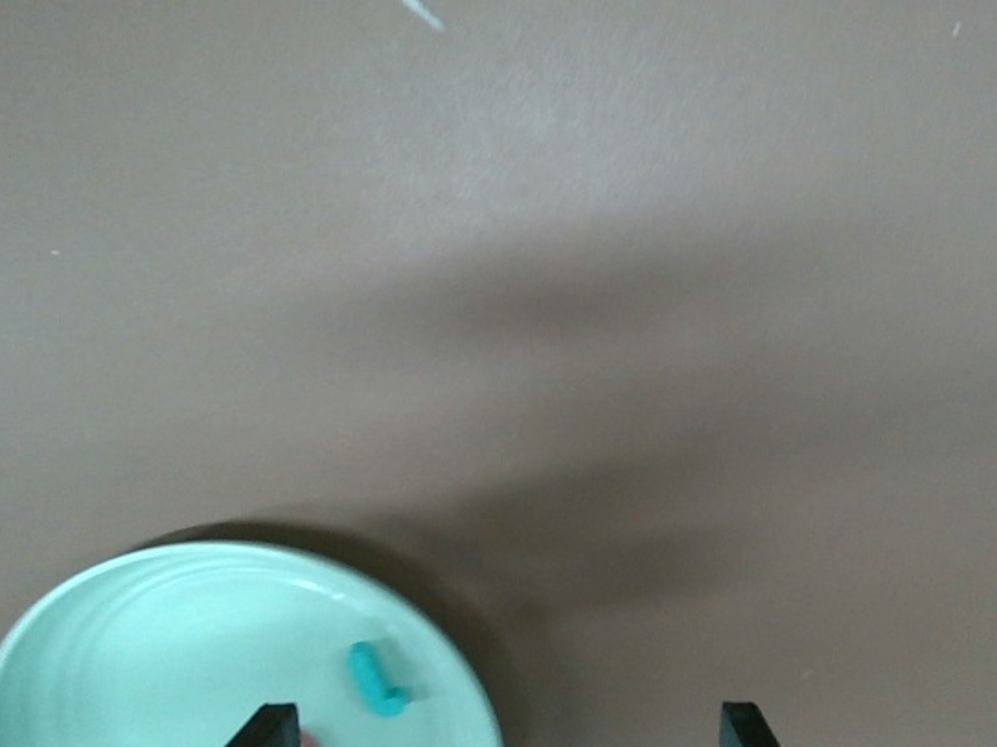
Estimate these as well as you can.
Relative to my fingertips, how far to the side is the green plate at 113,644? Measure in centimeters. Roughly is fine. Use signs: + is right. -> -16
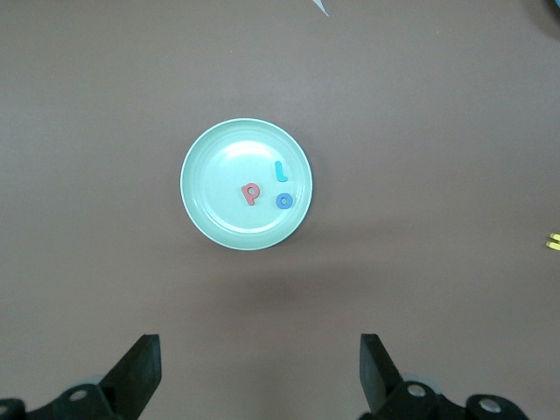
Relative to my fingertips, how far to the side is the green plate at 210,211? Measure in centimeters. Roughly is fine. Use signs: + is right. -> -10
